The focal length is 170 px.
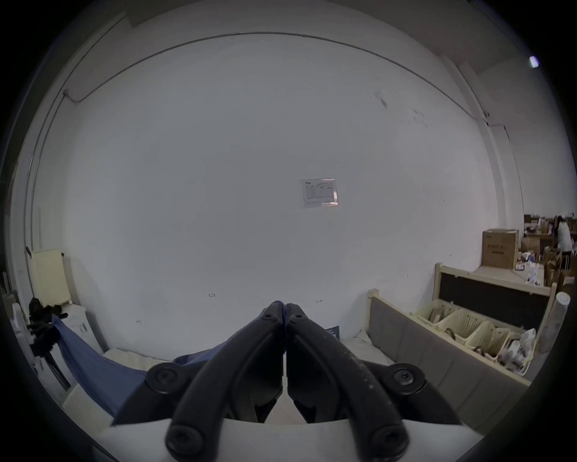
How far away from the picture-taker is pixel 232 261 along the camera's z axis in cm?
87.1

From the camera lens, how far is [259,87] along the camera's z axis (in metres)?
0.867

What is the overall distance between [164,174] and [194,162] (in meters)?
0.202

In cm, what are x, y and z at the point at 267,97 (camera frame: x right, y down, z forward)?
(-13.8, -86.6, 87.8)

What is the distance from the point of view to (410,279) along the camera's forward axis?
42.40 inches

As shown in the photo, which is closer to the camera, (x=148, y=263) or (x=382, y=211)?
(x=148, y=263)

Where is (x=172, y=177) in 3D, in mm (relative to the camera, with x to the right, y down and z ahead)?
(-662, -310, 799)

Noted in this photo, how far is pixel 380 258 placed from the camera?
3.351 feet

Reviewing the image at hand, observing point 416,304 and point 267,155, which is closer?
point 267,155

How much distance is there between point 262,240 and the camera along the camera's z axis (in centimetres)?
89.6

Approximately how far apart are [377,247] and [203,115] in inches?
55.03

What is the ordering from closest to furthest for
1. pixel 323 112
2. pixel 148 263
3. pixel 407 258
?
pixel 148 263 → pixel 323 112 → pixel 407 258

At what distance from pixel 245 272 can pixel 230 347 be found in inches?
34.04

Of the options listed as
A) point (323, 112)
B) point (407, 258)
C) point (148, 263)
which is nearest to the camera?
point (148, 263)

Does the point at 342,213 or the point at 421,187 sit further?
the point at 421,187

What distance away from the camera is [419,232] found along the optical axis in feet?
3.560

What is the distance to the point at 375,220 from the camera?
39.74 inches

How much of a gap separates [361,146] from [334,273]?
84.8cm

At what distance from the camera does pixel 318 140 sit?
0.939 m

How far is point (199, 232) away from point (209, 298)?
37.5 cm

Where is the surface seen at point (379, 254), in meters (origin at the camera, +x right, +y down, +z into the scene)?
(0.599, 0.148, 1.019)

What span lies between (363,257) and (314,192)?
1.666 ft

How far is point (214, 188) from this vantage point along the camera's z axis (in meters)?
0.847
